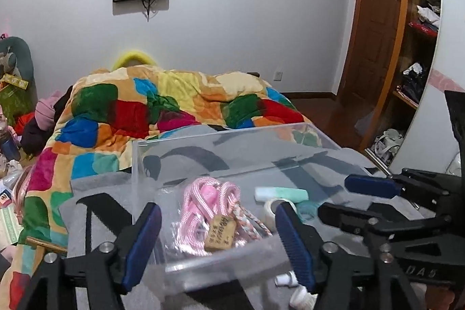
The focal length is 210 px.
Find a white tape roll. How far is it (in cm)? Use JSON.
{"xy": [270, 205], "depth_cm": 22.4}
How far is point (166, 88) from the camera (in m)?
0.740
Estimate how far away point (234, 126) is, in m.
0.714
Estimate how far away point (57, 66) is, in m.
1.141
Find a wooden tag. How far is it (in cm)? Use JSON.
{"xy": [219, 237], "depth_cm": 17.3}
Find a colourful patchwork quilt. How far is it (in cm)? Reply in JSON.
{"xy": [114, 108], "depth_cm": 57.4}
